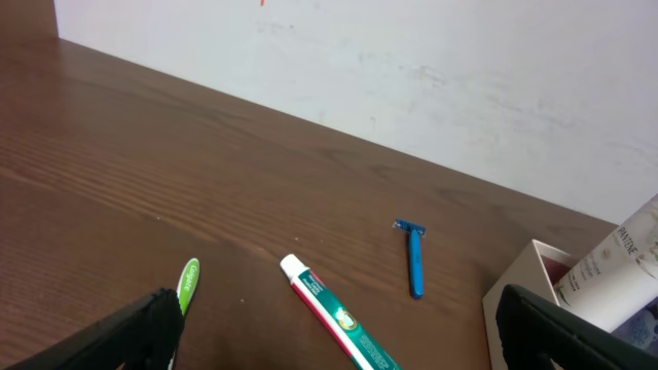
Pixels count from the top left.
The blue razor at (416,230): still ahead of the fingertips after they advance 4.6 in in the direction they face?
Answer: Yes
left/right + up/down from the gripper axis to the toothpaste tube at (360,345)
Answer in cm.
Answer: It's 2.2 cm right and 14.9 cm down in the gripper's frame.
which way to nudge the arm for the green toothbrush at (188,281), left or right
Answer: My answer: left.
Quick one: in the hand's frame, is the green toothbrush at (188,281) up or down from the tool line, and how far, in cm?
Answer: It's 11.0 cm down in the gripper's frame.
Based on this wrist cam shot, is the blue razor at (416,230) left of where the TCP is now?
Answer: No
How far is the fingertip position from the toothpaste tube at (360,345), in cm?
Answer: The gap is 18.3 cm.
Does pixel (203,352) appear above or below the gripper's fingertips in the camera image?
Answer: In the camera image, pixel (203,352) is below the gripper's fingertips.
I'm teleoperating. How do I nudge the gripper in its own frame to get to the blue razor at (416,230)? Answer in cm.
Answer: The TCP reaches the blue razor at (416,230) after a tool-frame translation of 10.2 cm right, 15.4 cm down and 26.8 cm forward.
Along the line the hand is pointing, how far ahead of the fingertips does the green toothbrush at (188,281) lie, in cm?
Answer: About 13.0 cm, forward only.
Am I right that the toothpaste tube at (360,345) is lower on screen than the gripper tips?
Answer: Yes.
